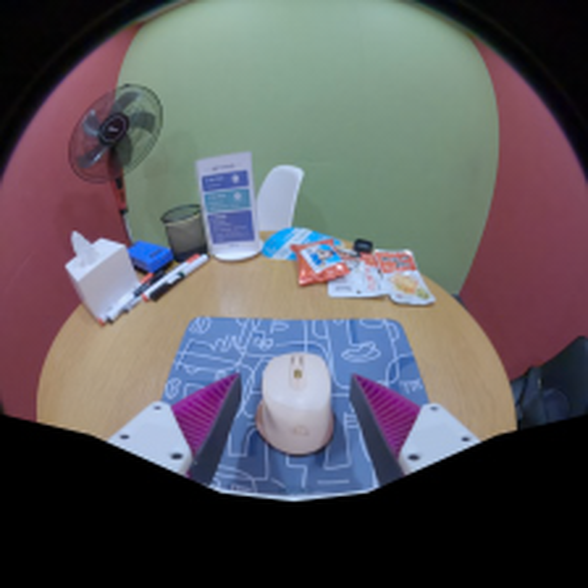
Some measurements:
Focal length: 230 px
How far is the surface at x=444, y=284 located from the surface at x=479, y=334?
Options: 35 inches | 53 inches

53 inches

Where along the depth axis is the surface at x=158, y=321, counting from the camera?
Options: 12 inches | 3 inches | 25 inches | 6 inches

12 inches

Camera-wise, the surface at x=360, y=171 or the surface at x=368, y=219, which is closer?
Options: the surface at x=368, y=219 | the surface at x=360, y=171

the surface at x=360, y=171

Pick the farther one: the surface at x=129, y=195 or the surface at x=444, y=284.
Options: the surface at x=129, y=195 | the surface at x=444, y=284

the surface at x=444, y=284

Roughly how far is the surface at x=284, y=132 from the surface at x=158, y=321 in the actual scene?
Options: 25 inches | 15 inches | 40 inches | 9 inches

40 inches

distance from the surface at x=368, y=219 to the surface at x=129, y=195?
Options: 58 inches | 100 inches | 20 inches | 34 inches

58 inches

Tell me whether the surface at x=284, y=132 is closer to the camera than the surface at x=479, y=334.
Options: No | Yes

No

